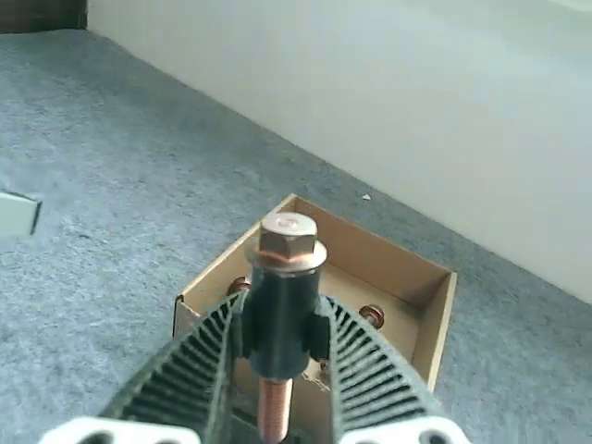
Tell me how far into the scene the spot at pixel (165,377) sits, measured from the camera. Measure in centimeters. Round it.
9
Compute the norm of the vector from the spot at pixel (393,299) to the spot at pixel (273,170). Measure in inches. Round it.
8
